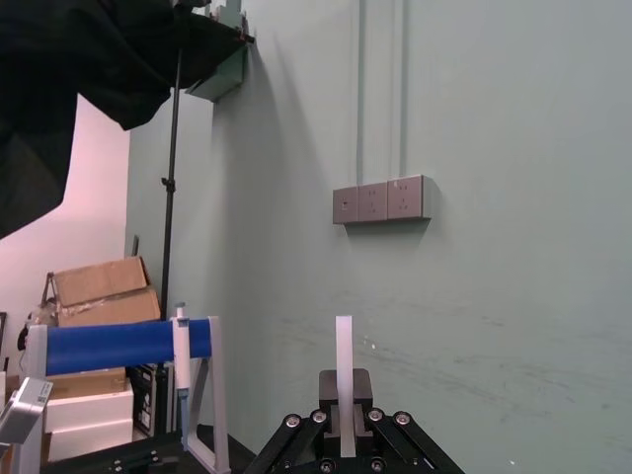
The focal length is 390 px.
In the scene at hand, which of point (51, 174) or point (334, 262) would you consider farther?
point (51, 174)

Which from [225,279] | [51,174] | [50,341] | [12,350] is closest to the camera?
[50,341]

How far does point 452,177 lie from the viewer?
0.768 metres

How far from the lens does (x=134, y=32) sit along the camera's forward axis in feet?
3.440

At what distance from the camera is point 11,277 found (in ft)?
7.033

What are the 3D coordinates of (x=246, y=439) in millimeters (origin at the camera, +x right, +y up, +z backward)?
(-246, -659, -1295)

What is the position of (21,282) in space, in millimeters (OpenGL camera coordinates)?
(-1683, -224, -2171)

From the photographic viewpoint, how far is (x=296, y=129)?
1157 millimetres

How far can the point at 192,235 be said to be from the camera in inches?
66.69

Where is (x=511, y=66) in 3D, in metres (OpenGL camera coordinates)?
(0.343, 0.317, -0.691)

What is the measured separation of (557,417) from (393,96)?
0.702 meters

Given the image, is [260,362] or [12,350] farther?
[12,350]

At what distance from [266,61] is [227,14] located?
0.259 metres

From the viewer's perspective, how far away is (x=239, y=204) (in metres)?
1.395

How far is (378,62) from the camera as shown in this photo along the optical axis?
92.4 cm

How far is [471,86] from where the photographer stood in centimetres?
74.6

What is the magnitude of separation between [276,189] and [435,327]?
0.671m

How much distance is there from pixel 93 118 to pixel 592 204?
2682 millimetres

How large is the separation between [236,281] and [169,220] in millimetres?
335

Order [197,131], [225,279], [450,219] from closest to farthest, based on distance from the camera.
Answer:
[450,219] < [225,279] < [197,131]

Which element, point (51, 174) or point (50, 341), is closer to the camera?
point (50, 341)

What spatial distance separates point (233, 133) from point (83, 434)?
4.287ft

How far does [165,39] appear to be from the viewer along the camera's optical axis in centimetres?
109.4
